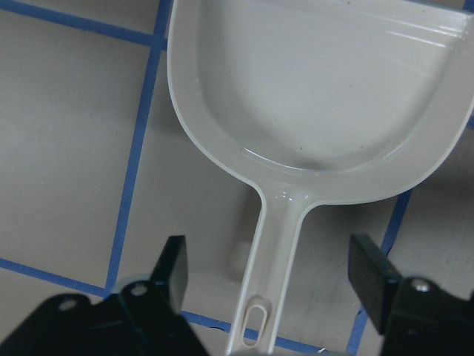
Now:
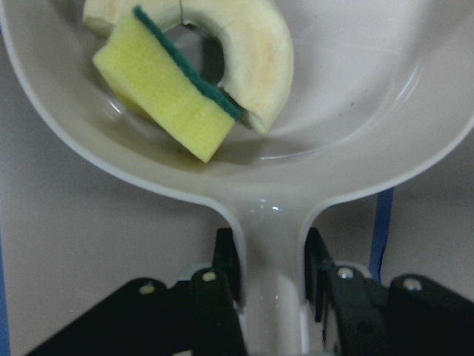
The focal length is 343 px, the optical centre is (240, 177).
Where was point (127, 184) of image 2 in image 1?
[224, 175]
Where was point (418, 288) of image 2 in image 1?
on the gripper
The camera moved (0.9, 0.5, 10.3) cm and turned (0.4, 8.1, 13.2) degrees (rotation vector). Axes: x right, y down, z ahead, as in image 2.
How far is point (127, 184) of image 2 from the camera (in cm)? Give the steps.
In image 1: (224, 175)
Lens distortion: small
Corrected for the turn = (224, 175) rotated by (-0.4, -8.1, -13.2) degrees = (175, 187)
Disparity in x = 175 - 127 = 48 px
Pixels from centre = 175 - 240 = -65 px
Depth = (focal length * move right - pixels from centre * move ahead) / disparity = (343 * 0.9 - (-65) * 10.3) / 48 = (308.7 - (-669.5)) / 48 = 978.2 / 48 = 20.4 cm
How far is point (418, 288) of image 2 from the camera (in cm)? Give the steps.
In image 1: it moves with the camera, so can't triangulate
Estimated depth ~ 9.9 cm
